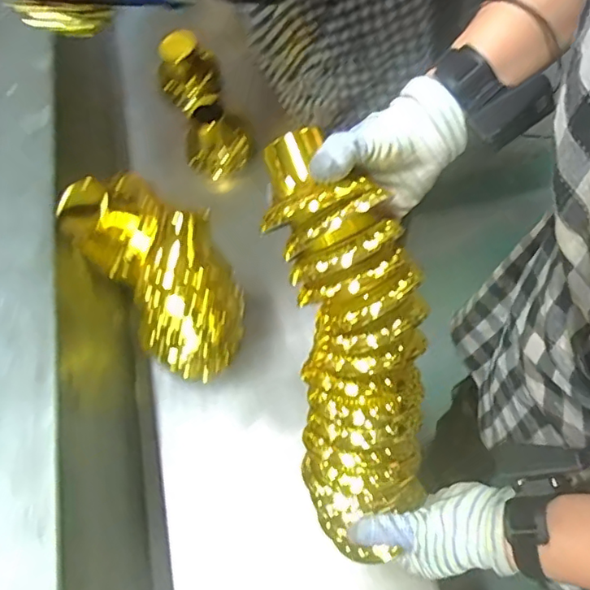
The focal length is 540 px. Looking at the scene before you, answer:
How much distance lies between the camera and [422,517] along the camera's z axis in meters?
0.445

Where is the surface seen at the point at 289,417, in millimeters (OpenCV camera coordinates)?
(-2, 145, 658)

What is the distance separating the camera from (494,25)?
1.326 ft

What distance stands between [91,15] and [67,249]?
242mm

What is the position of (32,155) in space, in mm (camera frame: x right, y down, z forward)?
(-276, -151, 609)

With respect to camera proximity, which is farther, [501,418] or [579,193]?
[501,418]

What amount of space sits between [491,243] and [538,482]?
3.505 feet

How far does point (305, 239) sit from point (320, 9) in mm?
339

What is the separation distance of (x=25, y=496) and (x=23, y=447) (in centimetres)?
3.8

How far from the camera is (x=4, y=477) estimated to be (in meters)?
0.452

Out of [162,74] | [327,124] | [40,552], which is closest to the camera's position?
[40,552]

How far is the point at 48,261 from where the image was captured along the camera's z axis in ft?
1.722

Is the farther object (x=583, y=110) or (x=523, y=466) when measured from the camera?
(x=523, y=466)

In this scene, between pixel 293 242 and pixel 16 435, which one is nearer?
pixel 293 242

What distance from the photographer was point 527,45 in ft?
1.293

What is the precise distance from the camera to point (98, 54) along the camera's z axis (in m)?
0.783

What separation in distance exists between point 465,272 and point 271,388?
0.912 metres

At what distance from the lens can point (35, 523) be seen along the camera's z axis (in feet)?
1.426

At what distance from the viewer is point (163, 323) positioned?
1.810 ft

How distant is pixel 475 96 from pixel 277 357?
15.50 inches

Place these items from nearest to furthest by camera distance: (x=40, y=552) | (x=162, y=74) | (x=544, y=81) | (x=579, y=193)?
(x=579, y=193)
(x=544, y=81)
(x=40, y=552)
(x=162, y=74)

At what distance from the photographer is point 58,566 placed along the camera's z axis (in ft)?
1.381

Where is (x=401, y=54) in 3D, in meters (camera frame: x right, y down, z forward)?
(0.126, -0.279, 0.605)
